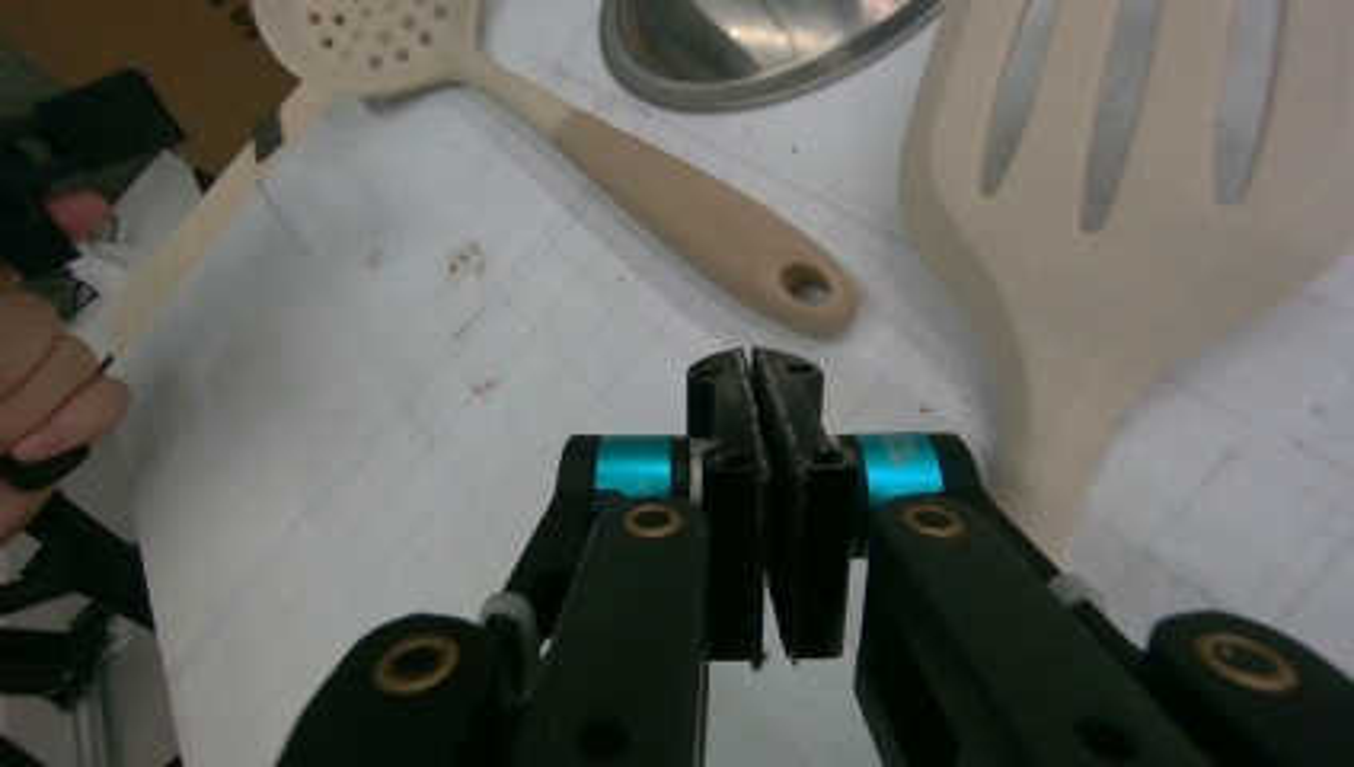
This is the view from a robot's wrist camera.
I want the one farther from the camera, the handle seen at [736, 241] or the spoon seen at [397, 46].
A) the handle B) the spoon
B) the spoon
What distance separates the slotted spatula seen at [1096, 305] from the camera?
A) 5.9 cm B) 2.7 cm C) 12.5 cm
C) 12.5 cm
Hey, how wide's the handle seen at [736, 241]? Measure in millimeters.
21 mm.
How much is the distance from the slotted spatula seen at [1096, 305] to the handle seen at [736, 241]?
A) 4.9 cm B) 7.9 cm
B) 7.9 cm
